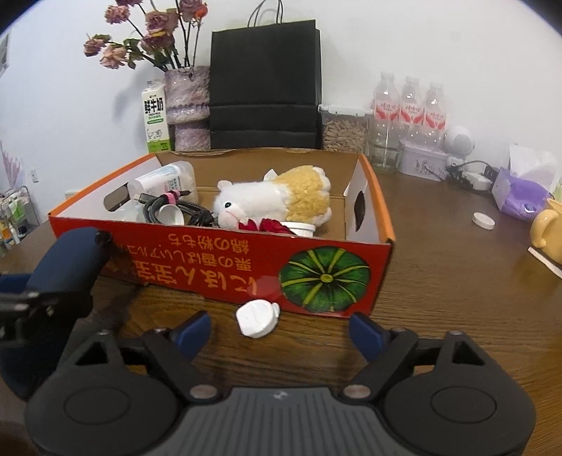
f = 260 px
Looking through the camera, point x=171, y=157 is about 38 cm away.
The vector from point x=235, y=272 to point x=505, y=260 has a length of 33 cm.
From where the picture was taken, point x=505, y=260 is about 25 cm away.
